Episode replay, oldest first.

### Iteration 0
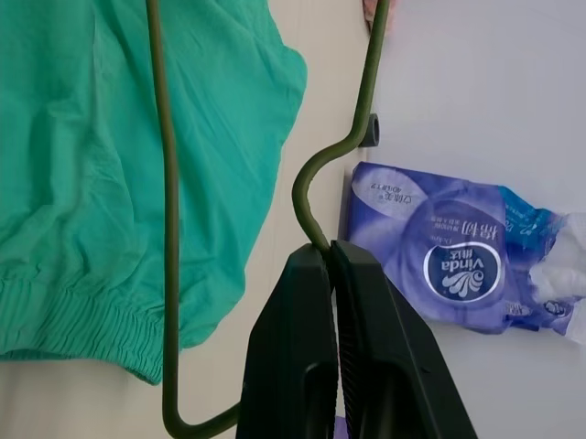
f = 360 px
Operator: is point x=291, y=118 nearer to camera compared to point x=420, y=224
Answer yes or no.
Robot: yes

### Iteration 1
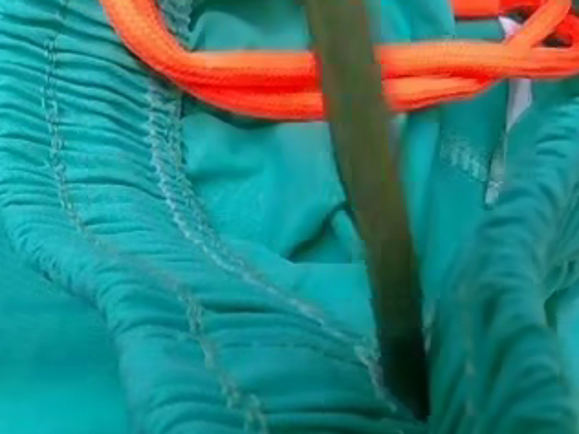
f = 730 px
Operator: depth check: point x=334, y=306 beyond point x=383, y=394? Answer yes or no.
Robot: yes

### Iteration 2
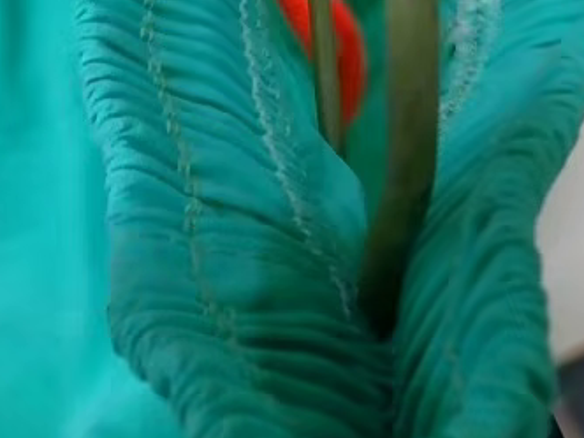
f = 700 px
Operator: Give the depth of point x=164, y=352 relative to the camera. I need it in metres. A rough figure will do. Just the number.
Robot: 0.06
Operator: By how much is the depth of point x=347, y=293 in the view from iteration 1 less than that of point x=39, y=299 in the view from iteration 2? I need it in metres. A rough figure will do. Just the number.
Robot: 0.11
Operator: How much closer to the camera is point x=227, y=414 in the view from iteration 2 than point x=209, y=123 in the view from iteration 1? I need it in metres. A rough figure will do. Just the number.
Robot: 0.05
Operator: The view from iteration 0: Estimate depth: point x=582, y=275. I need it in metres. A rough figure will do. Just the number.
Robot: 0.56
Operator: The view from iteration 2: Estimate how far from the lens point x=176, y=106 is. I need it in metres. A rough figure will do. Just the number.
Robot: 0.09
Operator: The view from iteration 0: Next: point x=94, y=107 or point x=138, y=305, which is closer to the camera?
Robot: point x=94, y=107
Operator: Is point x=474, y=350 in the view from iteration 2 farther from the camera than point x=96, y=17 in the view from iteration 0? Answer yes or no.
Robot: no
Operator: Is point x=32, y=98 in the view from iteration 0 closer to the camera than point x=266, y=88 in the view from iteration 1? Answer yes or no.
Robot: no
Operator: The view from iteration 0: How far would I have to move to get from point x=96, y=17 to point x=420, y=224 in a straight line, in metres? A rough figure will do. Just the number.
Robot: 0.50
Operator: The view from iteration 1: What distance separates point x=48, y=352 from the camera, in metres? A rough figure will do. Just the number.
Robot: 0.12
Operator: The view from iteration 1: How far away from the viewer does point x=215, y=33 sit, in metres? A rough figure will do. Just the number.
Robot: 0.12
